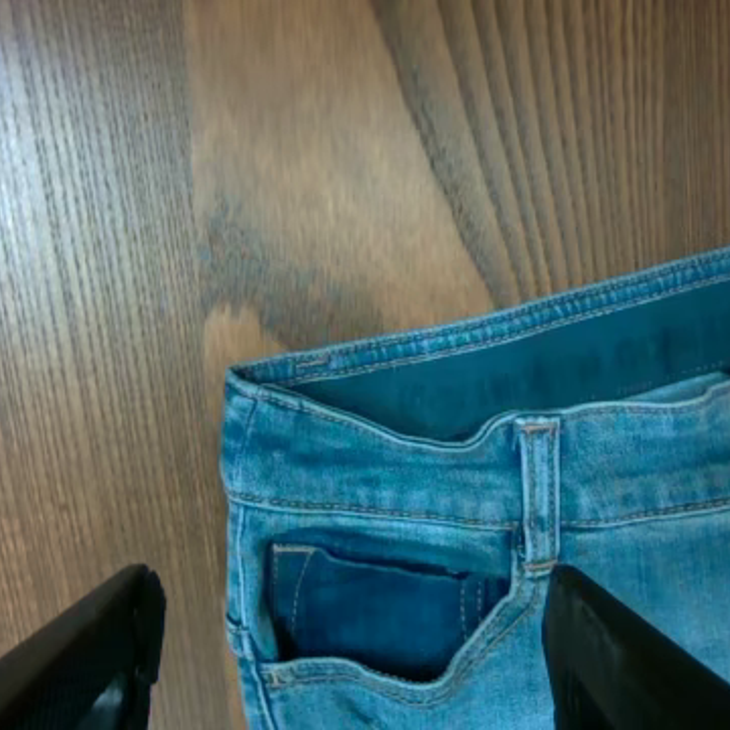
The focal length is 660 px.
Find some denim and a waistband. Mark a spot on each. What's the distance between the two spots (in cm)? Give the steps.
Denim: at (582, 428), depth ≈ 20.6 cm
Waistband: at (376, 422), depth ≈ 20.8 cm
Offset in the image plane ≈ 6.5 cm
Depth offset = 20.8 - 20.6 = 0.2 cm
Total distance = sqrt(offset in the image plane^2 + depth offset^2) = sqrt(6.5^2 + 0.2^2) = 6.5 cm
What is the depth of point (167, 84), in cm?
20.4
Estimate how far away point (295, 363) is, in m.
0.21
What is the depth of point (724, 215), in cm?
21.1
